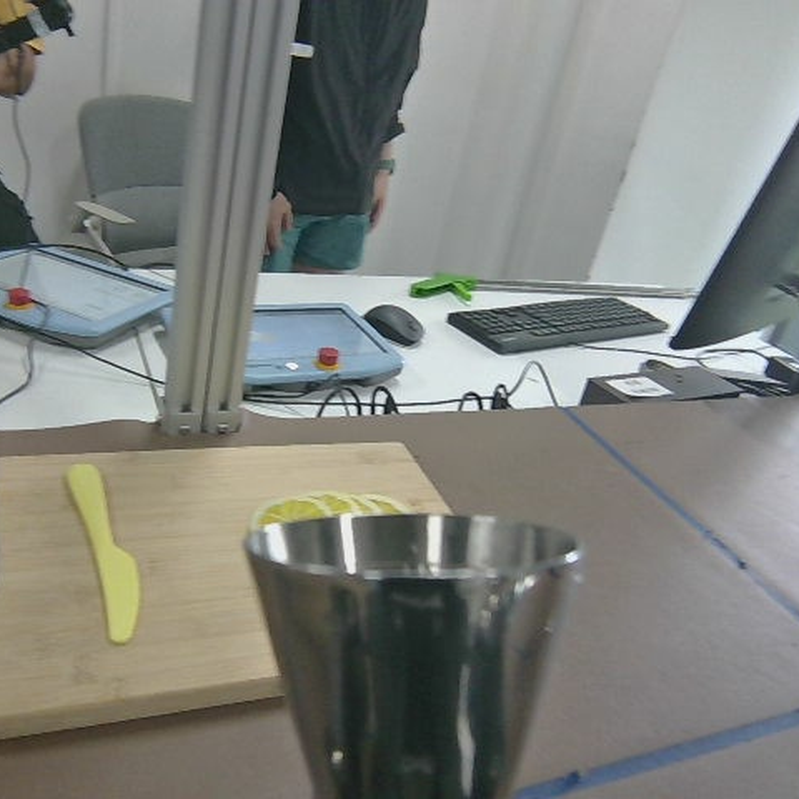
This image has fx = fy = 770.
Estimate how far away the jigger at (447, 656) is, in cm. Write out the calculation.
Real span ≈ 7.6 cm
Endpoints: (277, 656), (546, 656)
Span in the image = 546 − 277 = 269 px
Depth = focal length × real span / span in the image = 770 × 7.6 / 269 = 21.8 cm
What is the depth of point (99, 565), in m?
0.479
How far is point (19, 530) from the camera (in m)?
0.498
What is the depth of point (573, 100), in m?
2.409
